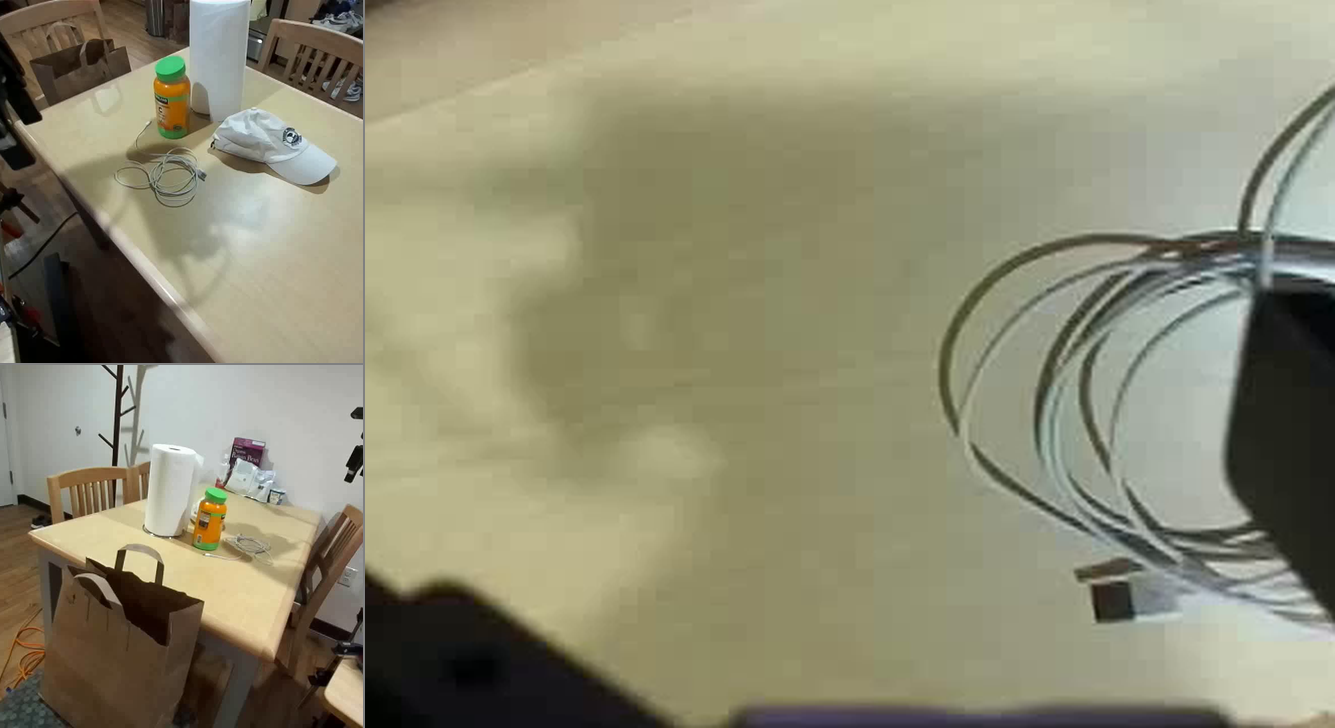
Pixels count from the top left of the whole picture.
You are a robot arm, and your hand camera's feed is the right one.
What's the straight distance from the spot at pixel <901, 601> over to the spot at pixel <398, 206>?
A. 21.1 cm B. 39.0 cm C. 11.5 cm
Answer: A. 21.1 cm
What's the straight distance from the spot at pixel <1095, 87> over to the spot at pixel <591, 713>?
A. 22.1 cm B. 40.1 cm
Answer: B. 40.1 cm
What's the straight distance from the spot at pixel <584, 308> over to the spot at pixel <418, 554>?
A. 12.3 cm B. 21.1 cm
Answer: A. 12.3 cm
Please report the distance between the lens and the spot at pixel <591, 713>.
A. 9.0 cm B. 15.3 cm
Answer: A. 9.0 cm
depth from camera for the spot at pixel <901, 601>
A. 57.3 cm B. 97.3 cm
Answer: A. 57.3 cm
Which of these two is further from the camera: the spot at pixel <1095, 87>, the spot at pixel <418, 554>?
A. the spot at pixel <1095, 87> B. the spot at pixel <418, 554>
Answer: B. the spot at pixel <418, 554>
